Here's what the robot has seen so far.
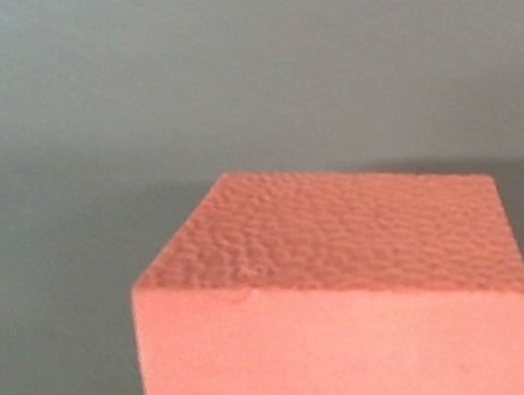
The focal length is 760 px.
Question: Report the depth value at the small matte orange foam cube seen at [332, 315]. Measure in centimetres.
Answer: Its depth is about 11.4 centimetres.

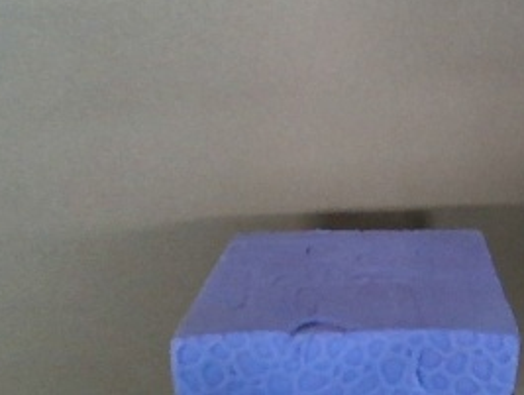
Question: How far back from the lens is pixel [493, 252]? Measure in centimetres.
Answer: Its depth is about 19.5 centimetres.

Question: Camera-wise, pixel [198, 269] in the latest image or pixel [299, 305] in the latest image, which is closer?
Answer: Pixel [299, 305] in the latest image, by the look of it.

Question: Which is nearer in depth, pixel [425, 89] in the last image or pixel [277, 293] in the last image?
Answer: It's pixel [277, 293] in the last image.

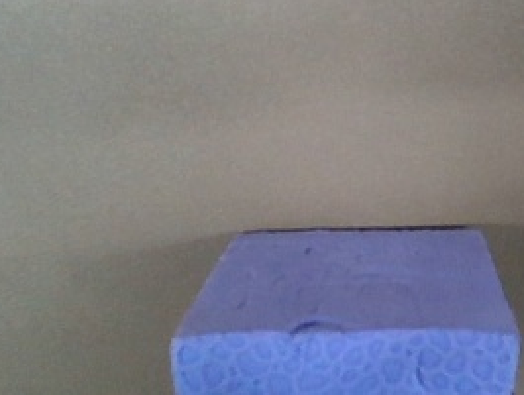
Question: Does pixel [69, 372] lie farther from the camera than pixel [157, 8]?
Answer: Yes.

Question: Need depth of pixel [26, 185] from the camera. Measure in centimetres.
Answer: Around 18.1 centimetres.

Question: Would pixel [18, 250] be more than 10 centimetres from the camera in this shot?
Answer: Yes.

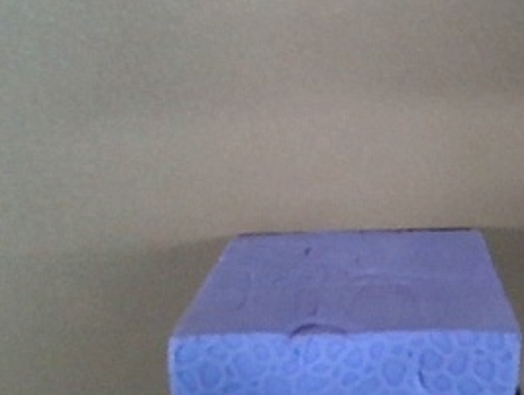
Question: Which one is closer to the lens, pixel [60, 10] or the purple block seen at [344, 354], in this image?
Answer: It looks like the purple block seen at [344, 354] is nearer.

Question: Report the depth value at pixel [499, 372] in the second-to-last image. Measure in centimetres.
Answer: 12.4 centimetres or so.

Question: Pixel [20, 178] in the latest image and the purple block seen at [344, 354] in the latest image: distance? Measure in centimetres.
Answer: Around 8.6 centimetres, point to point.

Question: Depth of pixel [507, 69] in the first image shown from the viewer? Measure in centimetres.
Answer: 19.9 centimetres.

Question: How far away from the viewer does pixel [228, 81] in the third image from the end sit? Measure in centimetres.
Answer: It's roughly 18.8 centimetres from the lens.

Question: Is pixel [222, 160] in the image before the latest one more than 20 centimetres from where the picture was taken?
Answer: No.

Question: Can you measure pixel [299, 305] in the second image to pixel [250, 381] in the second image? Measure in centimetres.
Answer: Looks like 1.7 centimetres.

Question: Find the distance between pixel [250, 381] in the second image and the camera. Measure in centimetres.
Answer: About 13.0 centimetres from the camera.

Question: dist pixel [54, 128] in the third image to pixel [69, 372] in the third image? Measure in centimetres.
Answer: Somewhere around 6.2 centimetres.

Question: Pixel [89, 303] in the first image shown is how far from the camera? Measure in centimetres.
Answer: 24.0 centimetres from the camera.

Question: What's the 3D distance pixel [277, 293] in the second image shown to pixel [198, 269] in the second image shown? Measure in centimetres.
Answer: About 6.5 centimetres, straight-line.

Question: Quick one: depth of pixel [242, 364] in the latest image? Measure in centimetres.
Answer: That's 13.1 centimetres.

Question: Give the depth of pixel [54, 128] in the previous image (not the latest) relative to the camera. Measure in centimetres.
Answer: Pixel [54, 128] in the previous image (not the latest) sits about 17.5 centimetres away.

